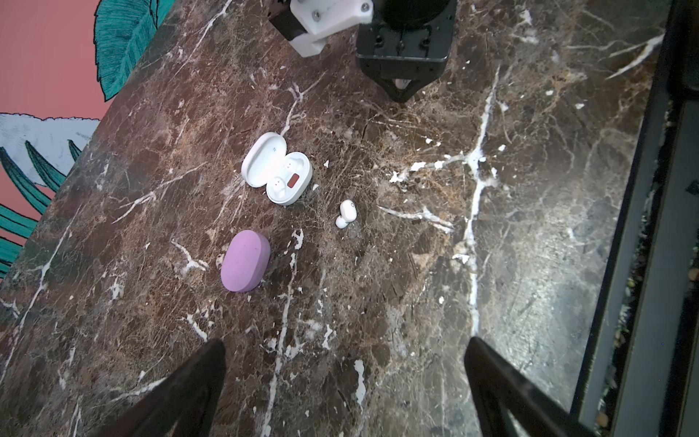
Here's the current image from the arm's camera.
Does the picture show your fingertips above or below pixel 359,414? above
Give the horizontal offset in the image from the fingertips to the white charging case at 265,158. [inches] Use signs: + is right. -3.1
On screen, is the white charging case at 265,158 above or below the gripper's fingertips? above
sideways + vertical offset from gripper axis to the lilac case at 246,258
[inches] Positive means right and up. [-3.7, -2.5]
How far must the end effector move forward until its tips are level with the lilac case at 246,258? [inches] 5.6
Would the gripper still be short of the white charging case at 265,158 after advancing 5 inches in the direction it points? yes
